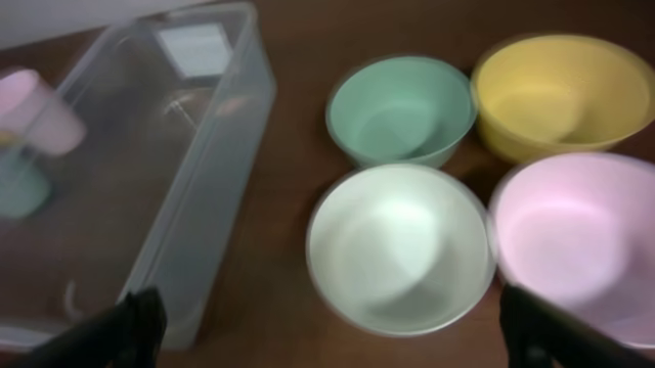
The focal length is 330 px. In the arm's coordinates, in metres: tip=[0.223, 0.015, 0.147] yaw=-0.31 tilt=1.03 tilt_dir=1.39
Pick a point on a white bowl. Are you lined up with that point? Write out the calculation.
White bowl: at (399, 250)
Spot straight below the gripper: (375, 361)
Gap right in the image: about 0.026 m
Gap up in the image: about 0.077 m
Image right, in the arm's axes = (cos(yaw), sin(yaw)) = (cos(-0.31), sin(-0.31)) = (0.952, -0.305)
Image up, in the arm's axes = (-sin(yaw), cos(yaw)) = (0.305, 0.952)
Move = gap right * image right + gap up * image up = 0.026 * (0.952, -0.305) + 0.077 * (0.305, 0.952) = (0.048, 0.065) m
Target = tip + move = (0.223, 0.015) + (0.048, 0.065) = (0.271, 0.080) m
Distance to move = sqrt(0.048^2 + 0.065^2) = 0.081 m
Lined up (within 0.02 m)? 0.081 >= 0.02, so no
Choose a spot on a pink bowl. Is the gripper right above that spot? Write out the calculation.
Pink bowl: at (573, 250)
Spot straight below the gripper: (375, 361)
Gap right in the image: about 0.145 m
Gap up in the image: about 0.065 m
Image right, in the arm's axes = (cos(yaw), sin(yaw)) = (cos(-0.31), sin(-0.31)) = (0.952, -0.305)
Image up, in the arm's axes = (-sin(yaw), cos(yaw)) = (0.305, 0.952)
Move = gap right * image right + gap up * image up = 0.145 * (0.952, -0.305) + 0.065 * (0.305, 0.952) = (0.158, 0.018) m
Target = tip + move = (0.223, 0.015) + (0.158, 0.018) = (0.381, 0.033) m
Distance to move = sqrt(0.158^2 + 0.018^2) = 0.159 m
Lined up (within 0.02 m)? 0.159 >= 0.02, so no
